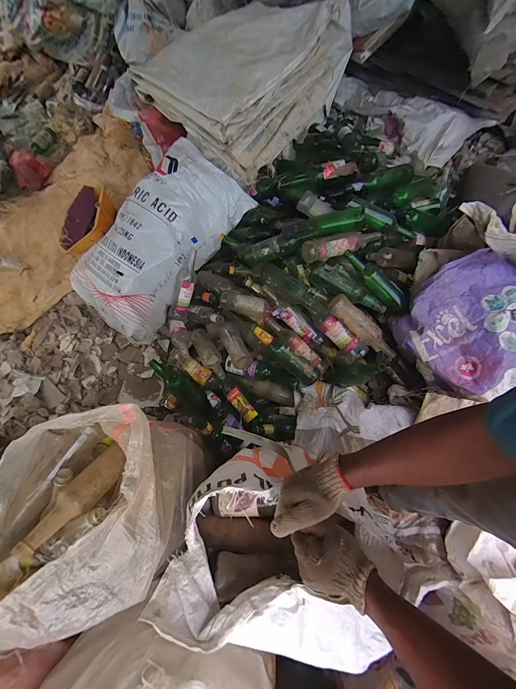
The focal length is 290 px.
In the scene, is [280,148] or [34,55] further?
[34,55]

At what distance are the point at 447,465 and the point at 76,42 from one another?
235.9 centimetres

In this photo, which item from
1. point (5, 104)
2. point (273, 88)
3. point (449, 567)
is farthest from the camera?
point (5, 104)

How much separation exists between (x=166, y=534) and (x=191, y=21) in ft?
6.584

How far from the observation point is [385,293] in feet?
3.107

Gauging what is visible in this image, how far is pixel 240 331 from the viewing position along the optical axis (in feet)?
3.516

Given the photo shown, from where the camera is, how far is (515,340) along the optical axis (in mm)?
809

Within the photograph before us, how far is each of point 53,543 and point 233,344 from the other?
0.676 m

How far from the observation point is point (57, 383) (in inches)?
46.13

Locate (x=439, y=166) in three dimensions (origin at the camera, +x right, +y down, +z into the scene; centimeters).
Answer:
(85.9, -84.1, 138.9)

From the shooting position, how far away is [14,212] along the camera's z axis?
1.372 meters

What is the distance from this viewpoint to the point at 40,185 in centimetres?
139.6

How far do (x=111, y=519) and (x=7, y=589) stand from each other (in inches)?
7.07

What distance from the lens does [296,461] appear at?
677 mm

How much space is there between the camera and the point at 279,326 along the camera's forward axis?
3.379ft

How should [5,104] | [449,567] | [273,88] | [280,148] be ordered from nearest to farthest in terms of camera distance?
[449,567] → [273,88] → [280,148] → [5,104]

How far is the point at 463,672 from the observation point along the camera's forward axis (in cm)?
30.3

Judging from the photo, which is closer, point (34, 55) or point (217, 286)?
point (217, 286)

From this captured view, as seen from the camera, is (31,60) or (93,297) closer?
(93,297)

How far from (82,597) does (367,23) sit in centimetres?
178.3

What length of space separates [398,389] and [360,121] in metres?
1.309

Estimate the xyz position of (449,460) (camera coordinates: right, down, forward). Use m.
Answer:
(0.246, 0.149, 0.377)

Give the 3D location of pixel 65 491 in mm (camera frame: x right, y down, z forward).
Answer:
(-326, 249, 498)
